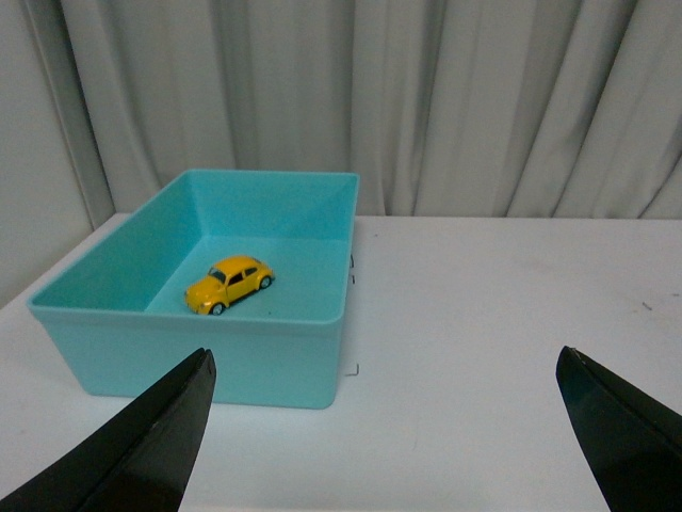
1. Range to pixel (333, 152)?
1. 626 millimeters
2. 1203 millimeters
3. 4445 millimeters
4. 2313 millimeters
1
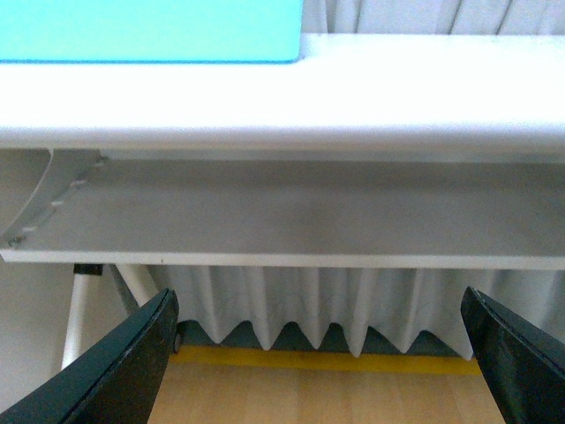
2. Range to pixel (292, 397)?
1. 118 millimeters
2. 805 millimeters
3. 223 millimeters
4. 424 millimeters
2
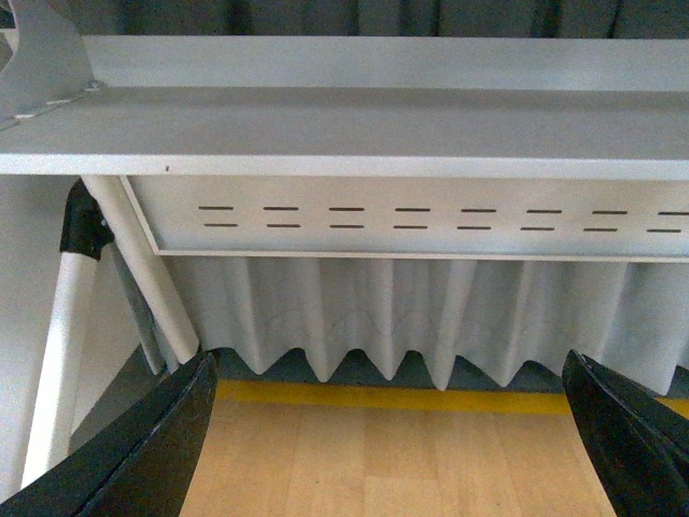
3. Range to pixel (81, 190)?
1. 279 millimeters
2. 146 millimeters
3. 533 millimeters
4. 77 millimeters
3
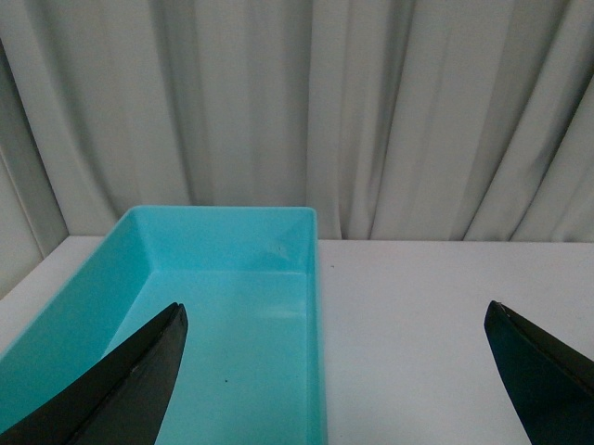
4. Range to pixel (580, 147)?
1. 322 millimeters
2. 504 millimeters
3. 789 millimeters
2
